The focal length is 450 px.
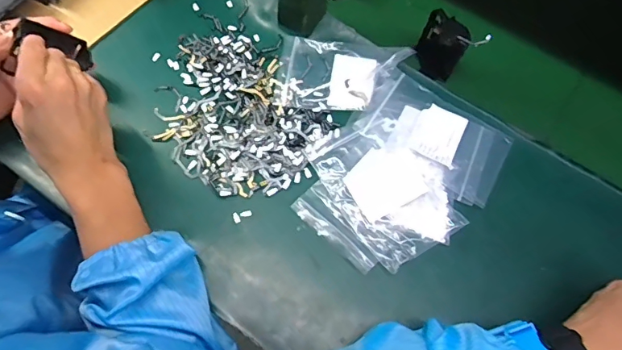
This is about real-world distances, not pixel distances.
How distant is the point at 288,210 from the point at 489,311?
0.214 m

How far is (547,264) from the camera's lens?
434mm

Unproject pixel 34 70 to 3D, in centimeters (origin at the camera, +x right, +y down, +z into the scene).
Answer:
(-22.2, -8.4, 36.3)

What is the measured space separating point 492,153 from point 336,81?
0.189 m

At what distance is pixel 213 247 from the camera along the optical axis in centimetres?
44.0

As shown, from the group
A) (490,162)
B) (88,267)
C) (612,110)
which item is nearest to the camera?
(88,267)

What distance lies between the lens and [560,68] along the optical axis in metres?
0.544

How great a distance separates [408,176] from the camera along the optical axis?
470mm

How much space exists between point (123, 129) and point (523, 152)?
431mm

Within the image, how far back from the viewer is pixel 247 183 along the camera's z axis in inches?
18.31

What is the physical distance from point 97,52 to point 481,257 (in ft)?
1.574

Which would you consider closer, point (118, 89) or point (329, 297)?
point (329, 297)

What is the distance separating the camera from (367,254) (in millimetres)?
433

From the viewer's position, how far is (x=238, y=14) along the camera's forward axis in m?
0.554

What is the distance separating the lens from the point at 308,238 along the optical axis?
1.469 ft

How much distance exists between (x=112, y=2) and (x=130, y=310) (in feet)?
1.260

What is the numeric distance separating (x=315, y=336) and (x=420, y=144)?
220mm

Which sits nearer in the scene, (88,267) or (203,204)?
(88,267)

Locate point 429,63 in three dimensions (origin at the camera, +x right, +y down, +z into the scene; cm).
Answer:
(14.3, -13.5, 54.6)

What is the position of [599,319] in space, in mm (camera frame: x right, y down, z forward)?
(218, 109, 341)

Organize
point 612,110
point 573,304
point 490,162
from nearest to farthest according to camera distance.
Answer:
point 573,304 < point 490,162 < point 612,110

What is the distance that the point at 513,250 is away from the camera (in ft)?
1.451

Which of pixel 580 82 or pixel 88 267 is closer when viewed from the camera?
pixel 88 267
